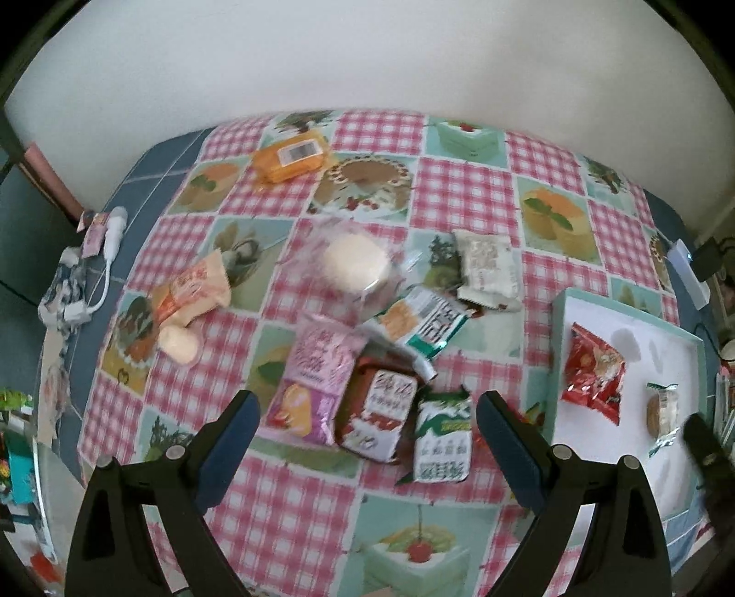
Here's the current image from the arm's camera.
> Compared with pixel [255, 307], is pixel [551, 370] closer to the camera?
yes
> Tell me the distance between the camera and pixel [454, 206].
0.289m
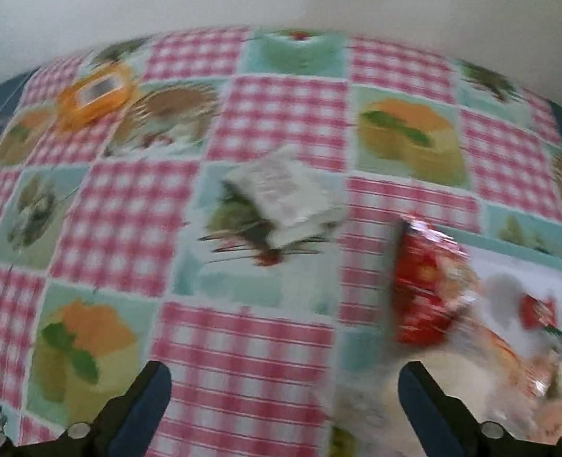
> Compared with pixel [55, 345], is pixel [128, 164] closer to the camera?
no
> Tell me the distance between the camera and pixel [334, 7].
0.339m
